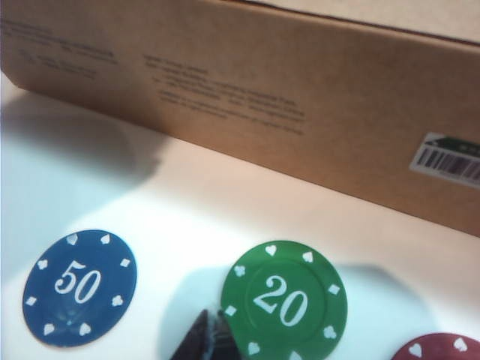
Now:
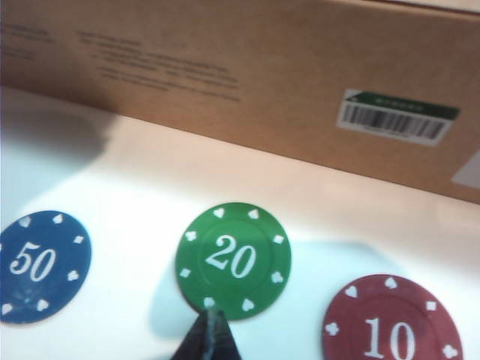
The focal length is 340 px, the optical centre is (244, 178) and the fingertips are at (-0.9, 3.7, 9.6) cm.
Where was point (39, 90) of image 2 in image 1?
[93, 107]
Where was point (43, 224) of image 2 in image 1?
[91, 243]
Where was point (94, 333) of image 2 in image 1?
out of view
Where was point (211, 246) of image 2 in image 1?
[260, 286]
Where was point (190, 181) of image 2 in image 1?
[242, 212]
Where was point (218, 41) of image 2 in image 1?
[292, 74]
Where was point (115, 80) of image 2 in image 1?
[173, 104]
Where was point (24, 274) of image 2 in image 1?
[68, 295]
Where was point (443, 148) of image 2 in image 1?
out of view
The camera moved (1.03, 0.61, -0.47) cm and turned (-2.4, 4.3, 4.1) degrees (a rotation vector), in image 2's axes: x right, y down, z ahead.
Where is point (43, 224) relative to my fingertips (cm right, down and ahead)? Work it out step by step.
Match in image 1: (91, 243)
Lens distortion: small
Without the rotation = (91, 243) rotated by (2.4, -4.3, -4.1) degrees = (65, 242)
Disparity in x = 65 − 43 = 22 px
Pixels from centre = 65 − 244 = -179 px
Depth = (focal length × move right − pixels from centre × move ahead) / disparity = (340 × 1.03 − (-179) × (-0.47)) / 22 = (350.2 − 84.13) / 22 = 266.07 / 22 = 12.1 cm
Right of the camera = (x − centre x) × depth / focal length = (43 − 244) × 12.1 / 340 = -7.2 cm
Down from the camera = (y − centre y) × depth / focal length = (224 − 178) × 12.1 / 340 = 1.6 cm
Offset = (right, down, depth) − fingertips = (-7.2, 1.6, 12.1) − (-0.9, 3.7, 9.6) = (-6.3, -2.1, 2.5) cm
Would closing now pinch that exact spot? no
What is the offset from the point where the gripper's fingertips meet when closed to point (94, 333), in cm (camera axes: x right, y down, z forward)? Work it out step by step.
Match in image 1: out of view, so can't triangulate
Depth by eye ≈ 10.8 cm
Right of the camera = (x − centre x) × depth / focal length = (94 − 244) × 10.8 / 340 = -4.8 cm
Down from the camera = (y − centre y) × depth / focal length = (333 − 178) × 10.8 / 340 = 4.9 cm
Offset = (right, down, depth) − fingertips = (-4.8, 4.9, 10.8) − (-0.9, 3.7, 9.6) = (-3.9, 1.2, 1.2) cm
Would closing now pinch that exact spot? maybe
